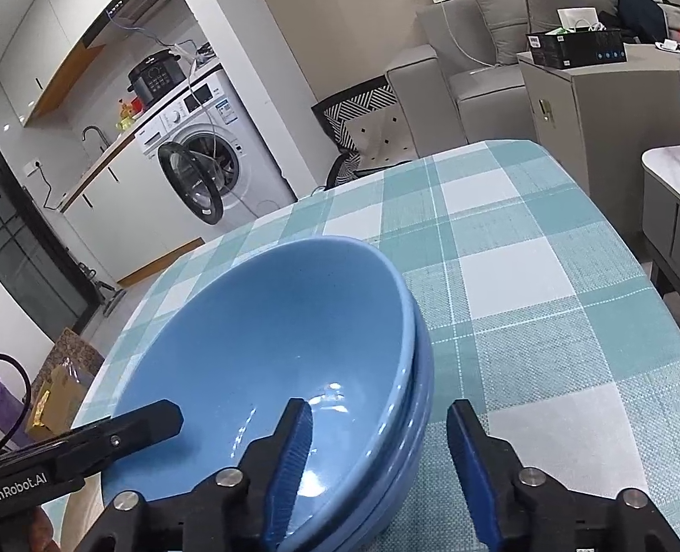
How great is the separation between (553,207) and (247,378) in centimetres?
29.0

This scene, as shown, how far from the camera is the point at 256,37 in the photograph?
55.56 inches

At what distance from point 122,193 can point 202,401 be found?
2.28 m

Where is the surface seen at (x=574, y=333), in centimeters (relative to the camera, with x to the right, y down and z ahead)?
(14.3, 3.2, 18.5)

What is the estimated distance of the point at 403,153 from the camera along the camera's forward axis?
1.86 metres

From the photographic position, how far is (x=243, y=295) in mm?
209

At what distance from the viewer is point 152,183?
1.88 m

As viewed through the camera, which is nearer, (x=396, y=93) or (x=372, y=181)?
(x=372, y=181)

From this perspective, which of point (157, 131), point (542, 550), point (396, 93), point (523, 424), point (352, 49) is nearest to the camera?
point (542, 550)

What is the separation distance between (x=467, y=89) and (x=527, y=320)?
1212 millimetres

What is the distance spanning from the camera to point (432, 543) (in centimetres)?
13.4

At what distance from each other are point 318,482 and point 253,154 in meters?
1.64

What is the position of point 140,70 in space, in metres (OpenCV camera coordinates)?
(-1.046, -1.084, 1.428)

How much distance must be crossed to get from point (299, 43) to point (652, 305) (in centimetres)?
207.7

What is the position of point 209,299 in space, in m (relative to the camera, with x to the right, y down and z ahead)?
(-0.079, 0.013, 0.208)

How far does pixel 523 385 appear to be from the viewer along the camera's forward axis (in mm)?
179

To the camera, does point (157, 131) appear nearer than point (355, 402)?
No

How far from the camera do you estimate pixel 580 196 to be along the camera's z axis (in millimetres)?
279

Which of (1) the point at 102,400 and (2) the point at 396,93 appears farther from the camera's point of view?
(2) the point at 396,93

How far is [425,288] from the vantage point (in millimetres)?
281

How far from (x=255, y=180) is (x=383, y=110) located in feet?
2.68

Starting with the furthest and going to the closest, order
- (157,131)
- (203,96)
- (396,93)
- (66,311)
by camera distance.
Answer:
(66,311) → (157,131) → (203,96) → (396,93)

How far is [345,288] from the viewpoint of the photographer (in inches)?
7.02
